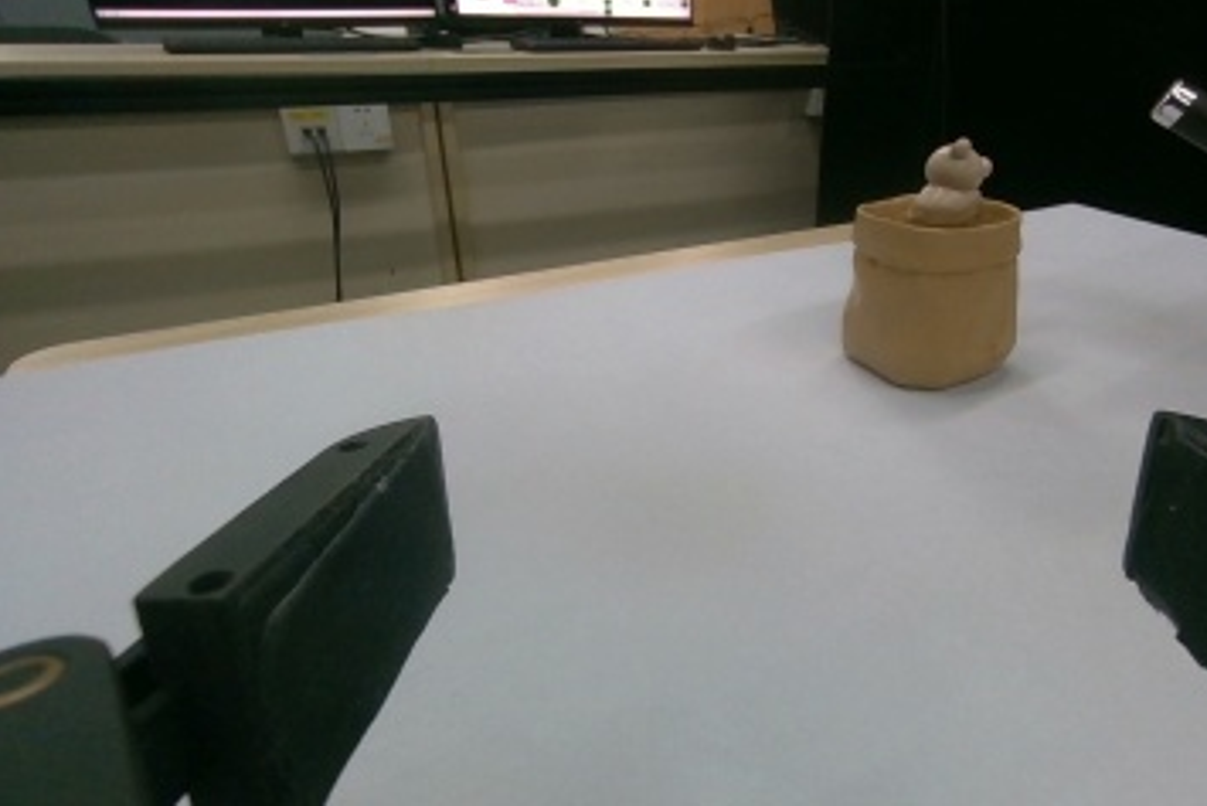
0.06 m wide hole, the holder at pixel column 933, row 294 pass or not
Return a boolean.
False
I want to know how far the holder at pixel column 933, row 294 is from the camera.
Roughly 32.4 cm
